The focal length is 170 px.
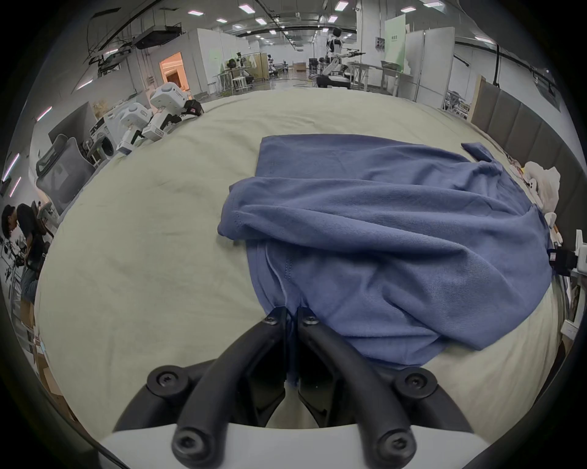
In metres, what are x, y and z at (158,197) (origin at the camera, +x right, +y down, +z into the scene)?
(-0.175, -0.048, 0.176)

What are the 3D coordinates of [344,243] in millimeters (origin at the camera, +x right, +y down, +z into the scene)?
(31, 5, 105)

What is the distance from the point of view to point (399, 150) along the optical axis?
0.187 metres

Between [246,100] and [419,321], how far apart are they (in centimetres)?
71.5

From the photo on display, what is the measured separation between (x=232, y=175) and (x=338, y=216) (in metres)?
0.133

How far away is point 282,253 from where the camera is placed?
11.9 cm

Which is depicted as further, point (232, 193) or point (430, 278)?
point (232, 193)

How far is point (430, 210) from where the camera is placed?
12.3cm

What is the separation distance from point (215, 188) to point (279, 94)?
58.2 cm

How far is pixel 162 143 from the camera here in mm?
328

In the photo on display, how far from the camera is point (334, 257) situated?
0.113m

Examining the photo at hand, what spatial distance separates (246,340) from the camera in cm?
6.7

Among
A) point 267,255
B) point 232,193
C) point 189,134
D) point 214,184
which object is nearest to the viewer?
point 267,255

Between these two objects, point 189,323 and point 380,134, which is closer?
point 189,323

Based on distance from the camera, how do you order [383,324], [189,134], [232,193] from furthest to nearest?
[189,134] → [232,193] → [383,324]

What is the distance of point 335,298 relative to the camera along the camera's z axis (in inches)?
3.95

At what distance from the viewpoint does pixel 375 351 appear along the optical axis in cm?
8.1

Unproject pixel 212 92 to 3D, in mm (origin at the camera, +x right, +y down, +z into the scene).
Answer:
(-2767, -4896, 4158)

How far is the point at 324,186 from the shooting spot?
145 millimetres

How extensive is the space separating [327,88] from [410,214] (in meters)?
0.801

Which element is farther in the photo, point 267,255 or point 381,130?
point 381,130

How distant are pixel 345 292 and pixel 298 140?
0.649ft

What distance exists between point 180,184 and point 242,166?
86 mm
